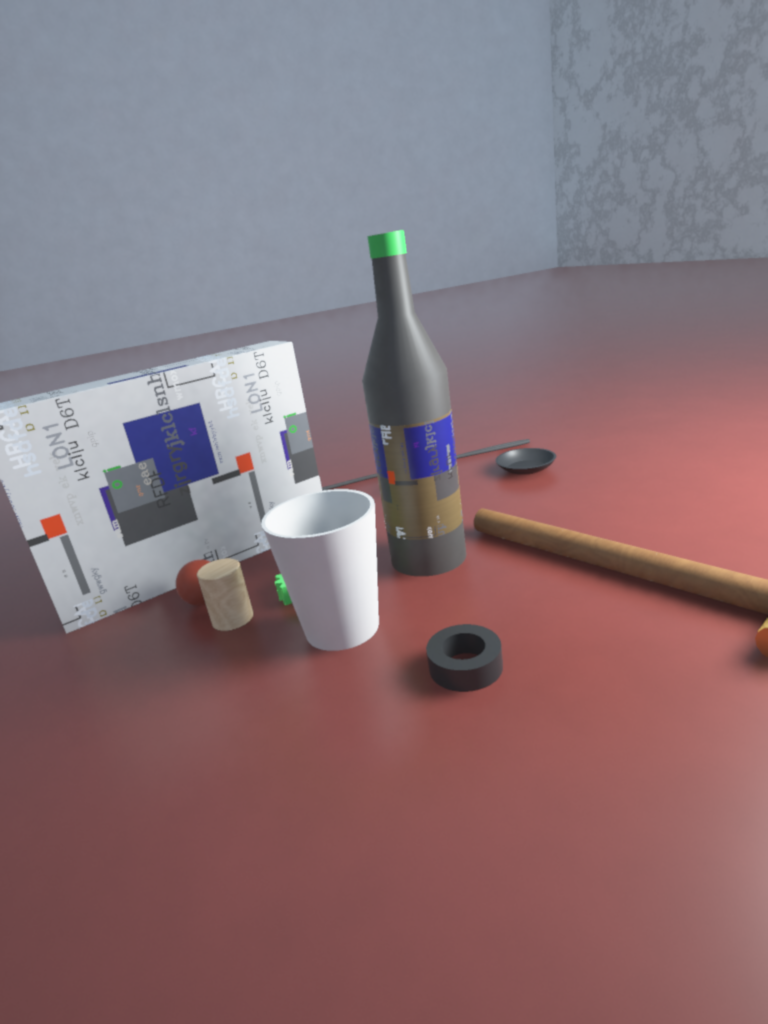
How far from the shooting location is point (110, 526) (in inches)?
22.80

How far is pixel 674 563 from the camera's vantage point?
1.613 ft

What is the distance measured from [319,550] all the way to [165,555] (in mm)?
248

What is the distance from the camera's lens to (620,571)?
52.9cm

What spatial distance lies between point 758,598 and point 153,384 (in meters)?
0.539

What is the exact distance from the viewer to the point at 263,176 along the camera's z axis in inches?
128.03

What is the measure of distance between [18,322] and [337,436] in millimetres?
2799

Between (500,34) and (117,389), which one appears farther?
(500,34)

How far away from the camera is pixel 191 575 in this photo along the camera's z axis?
0.568m

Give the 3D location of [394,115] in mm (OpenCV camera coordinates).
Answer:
(59, -2210, 3383)

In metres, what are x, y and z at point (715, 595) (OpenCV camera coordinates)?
(0.256, 0.065, 0.469)

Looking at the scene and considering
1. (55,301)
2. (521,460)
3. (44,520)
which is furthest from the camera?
(55,301)

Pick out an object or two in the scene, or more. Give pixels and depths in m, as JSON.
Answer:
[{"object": "bowl", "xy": [525, 460], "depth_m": 0.813}]

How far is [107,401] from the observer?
551 millimetres

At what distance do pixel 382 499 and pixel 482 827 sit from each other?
31.3 centimetres

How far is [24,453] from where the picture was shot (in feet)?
1.715

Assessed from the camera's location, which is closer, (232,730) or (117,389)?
(232,730)

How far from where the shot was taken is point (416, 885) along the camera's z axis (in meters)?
0.303
